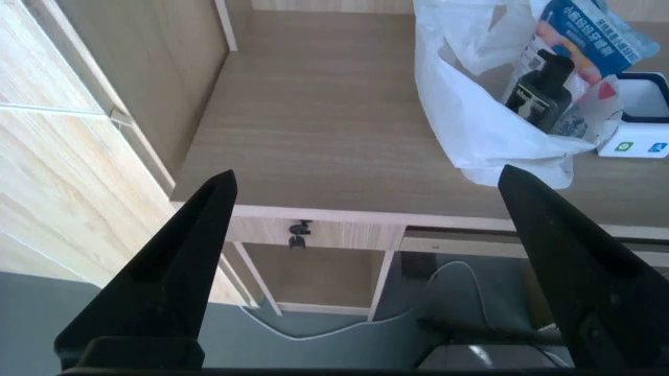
Measure the straight-line distance from the surface at <461, 30> to the surface at <48, 208>. [centimetres]
75.8

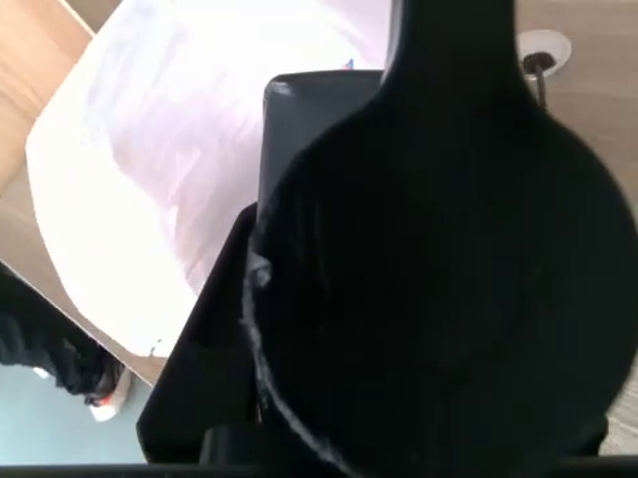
Measure the straight-line distance from the surface at <138, 260> to the surface at <138, 75>. [centimetres]
15.2

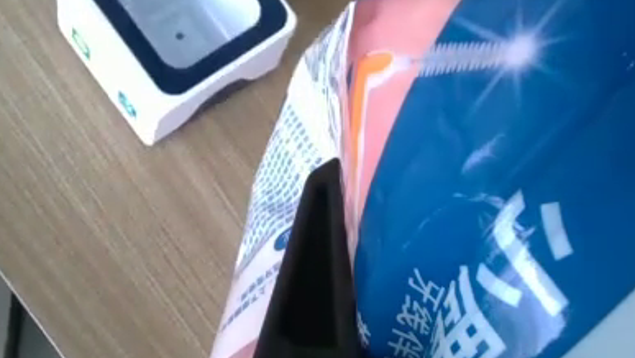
Measure the straight-line distance from the surface at <230, 224> to the surface at <10, 263>. [centimetres]
13.1

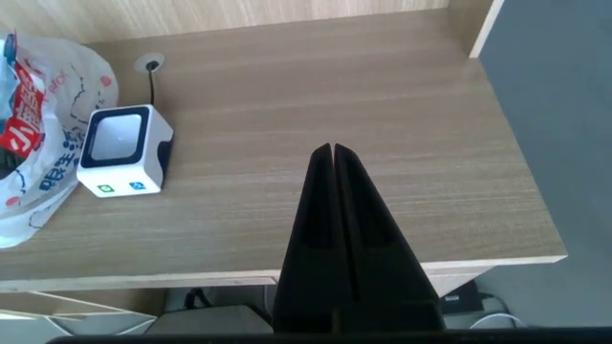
Measure the straight-line distance from the surface at <256, 112> to the surface at <533, 130>. [centimetres]
126.5

